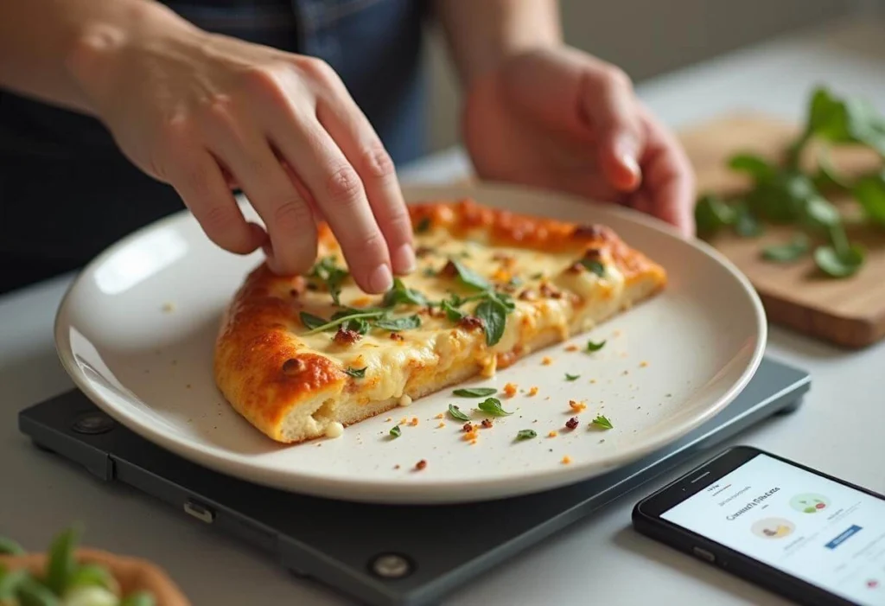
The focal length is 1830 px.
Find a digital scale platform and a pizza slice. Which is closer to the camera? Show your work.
Digital scale platform: pixel (379, 529), depth ≈ 62.4 cm
Pizza slice: pixel (419, 320), depth ≈ 72.6 cm
Depths: 62.4 < 72.6
Closer to the camera: digital scale platform
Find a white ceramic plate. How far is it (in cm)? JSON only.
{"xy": [624, 382], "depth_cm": 71.0}
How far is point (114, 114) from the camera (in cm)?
73.6
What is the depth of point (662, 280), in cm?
79.4
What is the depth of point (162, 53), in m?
0.734
